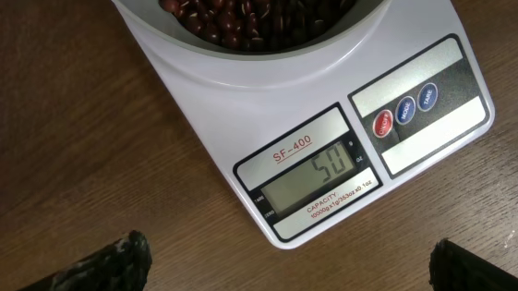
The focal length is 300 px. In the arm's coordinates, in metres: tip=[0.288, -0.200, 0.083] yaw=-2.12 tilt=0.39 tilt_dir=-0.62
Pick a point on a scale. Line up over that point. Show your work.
Scale: at (327, 123)
Going straight down, the gripper lands at: (290, 199)
Offset right in the picture ~ 0.020 m
Offset up in the picture ~ 0.044 m
Picture right, in the arm's axes = (cos(yaw), sin(yaw)) = (cos(-2.12), sin(-2.12)) = (-0.522, -0.853)
Picture up, in the arm's axes = (-sin(yaw), cos(yaw)) = (0.853, -0.522)
Move = offset right * picture right + offset up * picture up = 0.020 * (-0.522, -0.853) + 0.044 * (0.853, -0.522) = (0.027, -0.040) m
Goal = tip + move = (0.288, -0.200) + (0.027, -0.040) = (0.315, -0.240) m
Length of the move = sqrt(0.027**2 + (-0.040)**2) = 0.048 m
Already lined up (within 0.02 m)? 0.048 >= 0.02, so no
